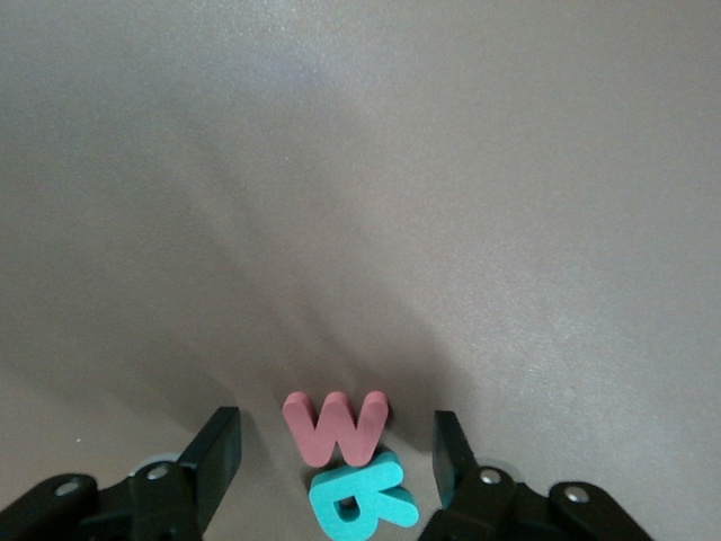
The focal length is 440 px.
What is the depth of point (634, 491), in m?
0.156
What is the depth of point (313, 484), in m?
0.152
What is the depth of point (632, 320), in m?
0.149
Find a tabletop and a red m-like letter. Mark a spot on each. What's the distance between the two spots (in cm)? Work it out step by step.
Tabletop: at (361, 169), depth: about 14.4 cm
Red m-like letter: at (336, 424), depth: about 14.7 cm
Gap in the image plane: about 8.5 cm
Depth gap = 14.7 - 14.4 = 0.3 cm
Straight-line distance = sqrt(gap in the image plane^2 + depth gap^2) = sqrt(8.5^2 + 0.3^2) = 8.5 cm
